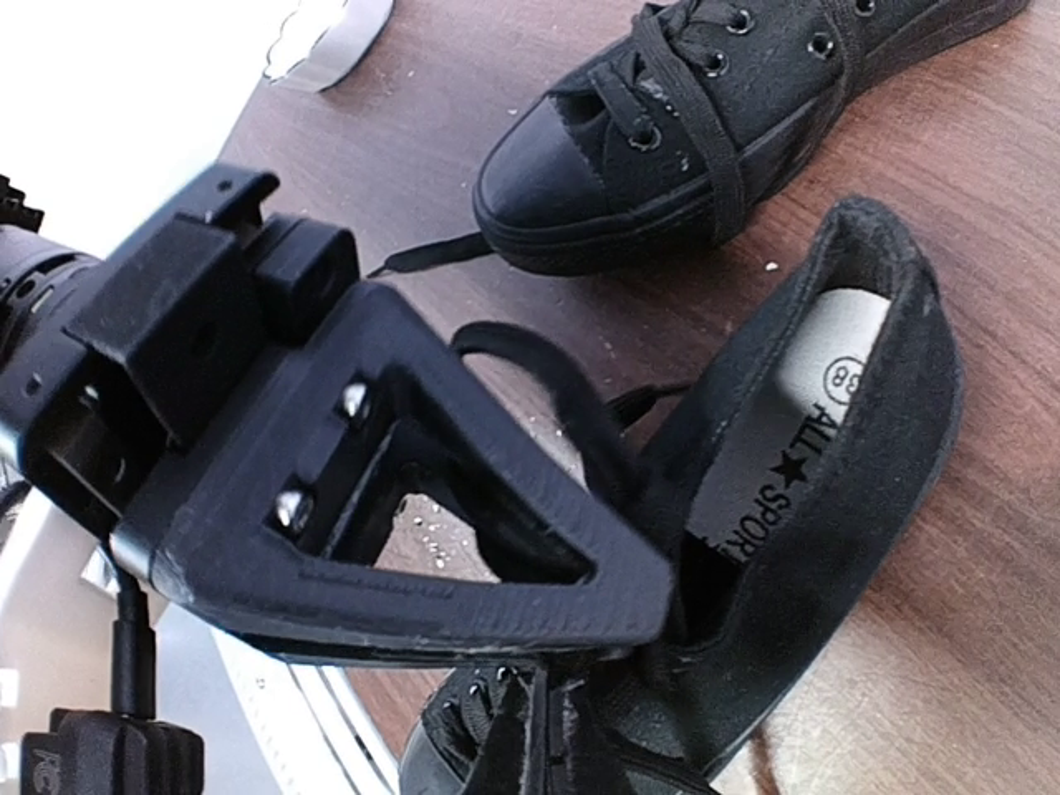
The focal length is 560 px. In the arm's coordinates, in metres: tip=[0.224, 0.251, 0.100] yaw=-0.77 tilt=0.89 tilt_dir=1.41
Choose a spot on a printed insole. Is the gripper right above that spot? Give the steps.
Printed insole: at (759, 476)
Going straight down, the gripper lands at: (711, 627)
Offset right in the picture ≈ 0.024 m
Offset up in the picture ≈ 0.044 m
Picture right, in the arm's axes = (cos(yaw), sin(yaw)) = (cos(-0.77), sin(-0.77)) = (0.718, -0.696)
Picture up, in the arm's axes = (-sin(yaw), cos(yaw)) = (0.696, 0.718)
Move = offset right × picture right + offset up × picture up = 0.024 × (0.718, -0.696) + 0.044 × (0.696, 0.718) = (0.048, 0.015) m
Target = tip + move = (0.224, 0.251) + (0.048, 0.015) = (0.272, 0.266) m
Distance to move = √(0.048² + 0.015²) = 0.050 m
Lined up (within 0.02 m)? 0.050 ≥ 0.02, so no
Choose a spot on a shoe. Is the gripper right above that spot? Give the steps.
Shoe: at (797, 459)
Going straight down, the gripper lands at: (711, 627)
Offset right in the picture ≈ 0.035 m
Offset up in the picture ≈ 0.048 m
Picture right, in the arm's axes = (cos(yaw), sin(yaw)) = (cos(-0.77), sin(-0.77)) = (0.718, -0.696)
Picture up, in the arm's axes = (-sin(yaw), cos(yaw)) = (0.696, 0.718)
Move = offset right × picture right + offset up × picture up = 0.035 × (0.718, -0.696) + 0.048 × (0.696, 0.718) = (0.059, 0.010) m
Target = tip + move = (0.224, 0.251) + (0.059, 0.010) = (0.283, 0.261) m
Distance to move = √(0.059² + 0.010²) = 0.060 m
Lined up (within 0.02 m)? 0.060 ≥ 0.02, so no
